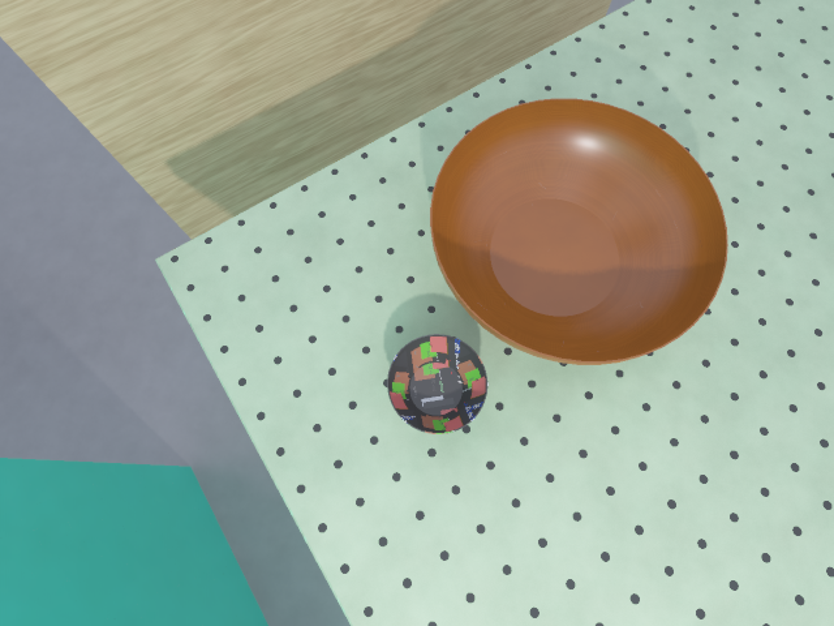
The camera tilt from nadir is 18 deg.
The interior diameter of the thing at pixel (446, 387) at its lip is 3 inches.
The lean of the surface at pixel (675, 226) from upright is 42 deg.
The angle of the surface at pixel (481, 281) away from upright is 57 deg.
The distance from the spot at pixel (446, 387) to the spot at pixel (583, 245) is 8 inches.
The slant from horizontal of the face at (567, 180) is 32 deg.
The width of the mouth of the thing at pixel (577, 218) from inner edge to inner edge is 10 inches.
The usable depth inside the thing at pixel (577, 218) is 3 inches.
